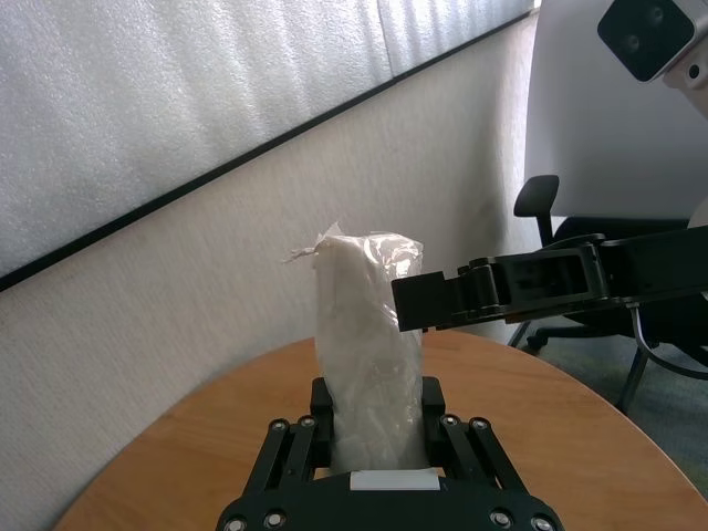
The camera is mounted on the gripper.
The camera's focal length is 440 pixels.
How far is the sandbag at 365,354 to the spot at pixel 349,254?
Straight line: 39 mm.

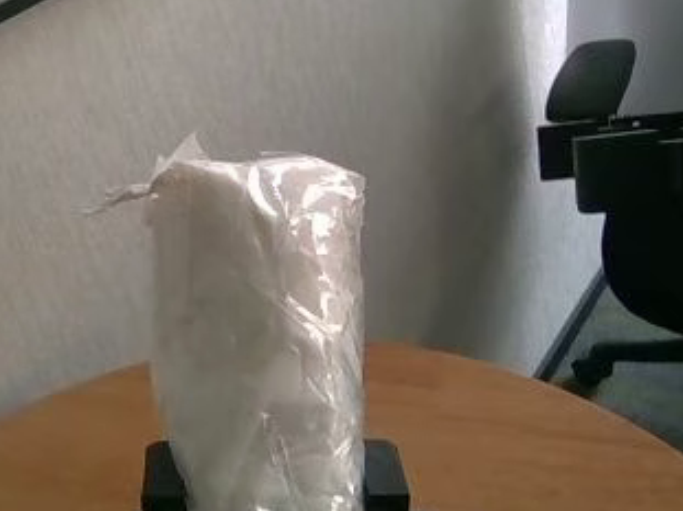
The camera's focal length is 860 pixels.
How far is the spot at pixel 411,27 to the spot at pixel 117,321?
Straight line: 523 mm.

